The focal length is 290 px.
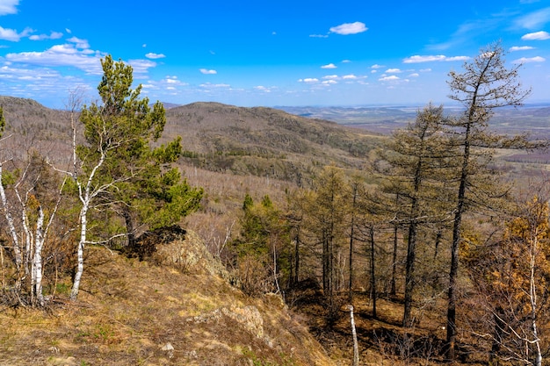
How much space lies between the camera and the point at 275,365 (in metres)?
9.02

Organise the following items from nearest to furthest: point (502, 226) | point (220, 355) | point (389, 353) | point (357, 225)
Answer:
point (220, 355)
point (502, 226)
point (389, 353)
point (357, 225)

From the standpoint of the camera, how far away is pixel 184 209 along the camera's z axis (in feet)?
43.7

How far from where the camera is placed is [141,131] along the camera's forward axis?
12.5 metres

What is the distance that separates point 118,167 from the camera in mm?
12523

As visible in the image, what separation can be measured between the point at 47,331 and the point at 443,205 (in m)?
15.4

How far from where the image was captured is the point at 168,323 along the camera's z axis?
355 inches

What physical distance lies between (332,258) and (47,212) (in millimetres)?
16192

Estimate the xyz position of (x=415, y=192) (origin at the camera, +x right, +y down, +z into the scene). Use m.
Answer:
(6.75, 0.47, 14.06)

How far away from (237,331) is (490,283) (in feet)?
32.5

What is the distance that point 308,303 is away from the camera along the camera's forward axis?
23828 mm

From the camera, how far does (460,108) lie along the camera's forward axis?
12.3 metres

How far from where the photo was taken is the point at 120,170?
1241 cm

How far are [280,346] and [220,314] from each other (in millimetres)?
2580

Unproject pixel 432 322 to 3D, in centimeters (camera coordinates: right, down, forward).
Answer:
(1015, 899, 1878)

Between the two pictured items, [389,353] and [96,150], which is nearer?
[96,150]

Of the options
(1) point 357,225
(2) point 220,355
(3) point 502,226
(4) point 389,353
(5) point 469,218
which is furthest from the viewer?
(1) point 357,225

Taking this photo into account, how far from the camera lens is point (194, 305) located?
420 inches

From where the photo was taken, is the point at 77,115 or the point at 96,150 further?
the point at 96,150

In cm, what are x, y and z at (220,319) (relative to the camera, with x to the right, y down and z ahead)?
(-191, 474, 1016)

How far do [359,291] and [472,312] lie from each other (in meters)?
12.9

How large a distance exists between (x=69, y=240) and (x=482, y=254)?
17.3 m

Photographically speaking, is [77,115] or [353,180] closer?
[77,115]
